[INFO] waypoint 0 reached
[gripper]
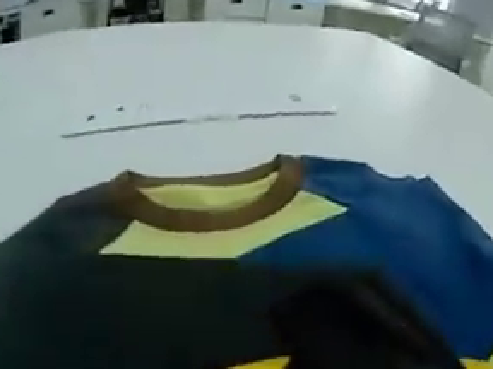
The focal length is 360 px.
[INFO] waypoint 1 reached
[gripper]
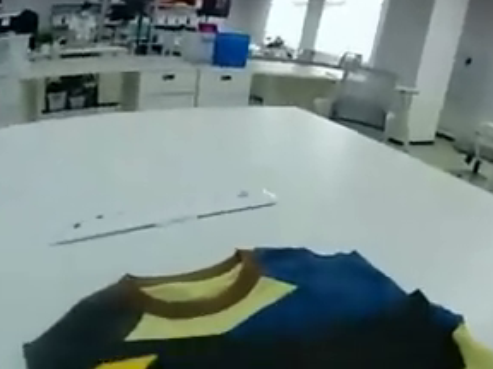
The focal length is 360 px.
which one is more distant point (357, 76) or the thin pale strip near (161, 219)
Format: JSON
{"answer": "point (357, 76)"}
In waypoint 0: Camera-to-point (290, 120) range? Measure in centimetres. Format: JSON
{"answer_cm": 36.8}
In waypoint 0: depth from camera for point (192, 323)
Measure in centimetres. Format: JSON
{"answer_cm": 15.9}
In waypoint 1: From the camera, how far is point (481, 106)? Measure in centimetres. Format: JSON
{"answer_cm": 388.8}
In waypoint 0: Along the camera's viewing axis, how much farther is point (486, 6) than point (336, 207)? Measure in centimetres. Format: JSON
{"answer_cm": 270.4}
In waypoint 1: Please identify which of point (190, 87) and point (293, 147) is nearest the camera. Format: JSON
{"answer": "point (293, 147)"}
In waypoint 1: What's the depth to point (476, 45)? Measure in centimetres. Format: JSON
{"answer_cm": 384.1}
